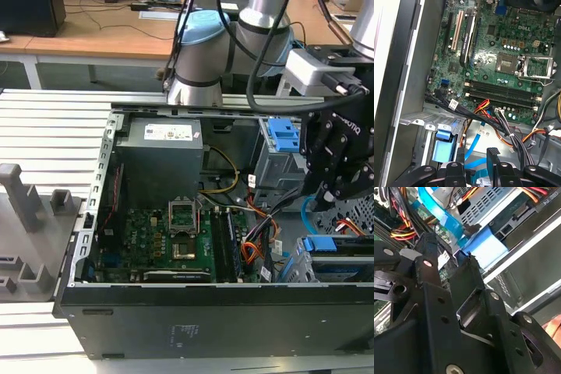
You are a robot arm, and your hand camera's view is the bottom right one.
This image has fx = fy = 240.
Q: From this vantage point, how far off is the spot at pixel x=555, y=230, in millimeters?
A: The z-distance from the camera to the spot at pixel x=555, y=230 is 280 millimeters.
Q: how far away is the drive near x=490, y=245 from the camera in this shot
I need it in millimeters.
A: The distance from the camera to the drive near x=490, y=245 is 193 millimeters.
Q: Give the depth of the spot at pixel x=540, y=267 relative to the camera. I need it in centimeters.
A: The distance between the lens and the spot at pixel x=540, y=267 is 27.0 centimeters.
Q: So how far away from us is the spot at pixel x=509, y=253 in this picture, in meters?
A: In camera coordinates, the spot at pixel x=509, y=253 has a depth of 0.206 meters.
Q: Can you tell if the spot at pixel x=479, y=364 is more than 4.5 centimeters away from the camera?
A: yes
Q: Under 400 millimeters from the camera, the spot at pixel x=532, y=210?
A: yes
